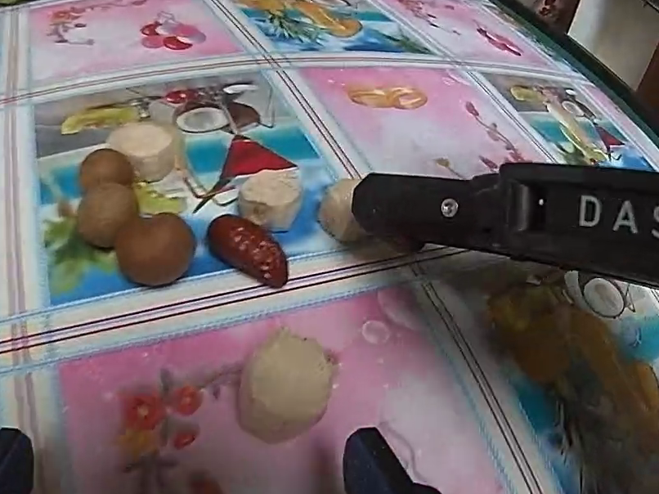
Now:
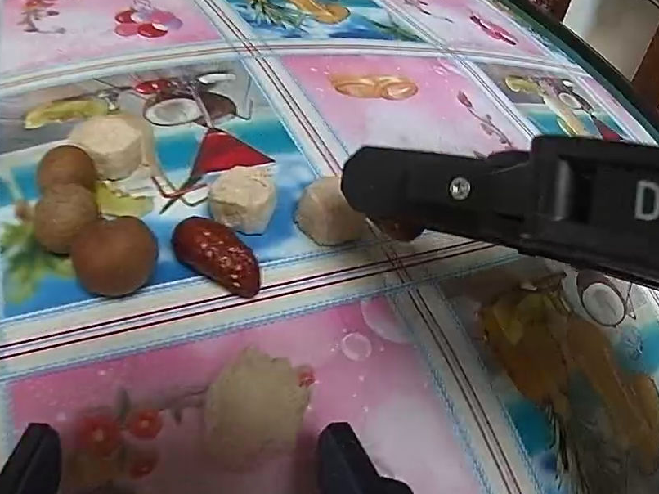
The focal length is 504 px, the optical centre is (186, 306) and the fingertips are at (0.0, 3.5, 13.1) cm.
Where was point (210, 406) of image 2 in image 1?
[245, 384]
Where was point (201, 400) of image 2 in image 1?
[237, 379]
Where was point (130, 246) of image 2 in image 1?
[169, 241]
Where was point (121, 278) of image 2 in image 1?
[161, 270]
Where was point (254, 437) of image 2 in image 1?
[286, 412]
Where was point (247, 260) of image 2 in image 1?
[276, 253]
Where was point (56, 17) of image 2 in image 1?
[83, 29]
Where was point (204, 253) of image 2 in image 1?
[237, 246]
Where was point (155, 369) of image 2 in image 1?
[194, 351]
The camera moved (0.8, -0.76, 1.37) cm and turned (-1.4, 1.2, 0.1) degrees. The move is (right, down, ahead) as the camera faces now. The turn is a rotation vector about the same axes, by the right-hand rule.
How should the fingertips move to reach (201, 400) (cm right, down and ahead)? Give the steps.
In image 1: (237, 379)
Lens distortion: small
With the camera's turn undone = (237, 379) rotated by (1.4, -1.2, -0.1) degrees = (226, 366)
Parallax in y = 366 - 400 = -34 px
Pixels from centre = 366 - 306 = 60 px
Depth = (focal length * move down - pixels from centre * move ahead) / parallax = (504 * (-0.76) - 60 * 1.37) / (-34) = (-383.04 - 82.2) / (-34) = -465.24 / (-34) = 13.7 cm
Right of the camera = (x - centre x) * depth / focal length = (201 - 186) * 13.7 / 504 = 0.4 cm
Down from the camera = (y - centre y) * depth / focal length = (400 - 306) * 13.7 / 504 = 2.6 cm
Offset = (right, down, depth) - fingertips = (0.4, 2.6, 13.7) - (0.0, 3.5, 13.1) = (0.4, -0.9, 0.6) cm
Between the fingers? maybe
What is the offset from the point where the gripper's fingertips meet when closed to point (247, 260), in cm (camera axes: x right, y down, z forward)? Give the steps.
In image 1: (276, 253)
Lens distortion: small
With the camera's turn undone = (276, 253) rotated by (1.4, -1.2, -0.1) degrees = (265, 241)
Parallax in y = 241 - 260 = -19 px
Pixels from centre = 241 - 306 = -65 px
Depth = (focal length * move down - pixels from centre * move ahead) / parallax = (504 * (-0.76) - (-65) * 1.37) / (-19) = (-383.04 - (-89.05)) / (-19) = -293.99 / (-19) = 15.5 cm
Right of the camera = (x - centre x) * depth / focal length = (247 - 186) * 15.5 / 504 = 1.9 cm
Down from the camera = (y - centre y) * depth / focal length = (260 - 306) * 15.5 / 504 = -1.4 cm
Offset = (right, down, depth) - fingertips = (1.9, -1.4, 15.5) - (0.0, 3.5, 13.1) = (1.9, -4.9, 2.4) cm
Between the fingers? no
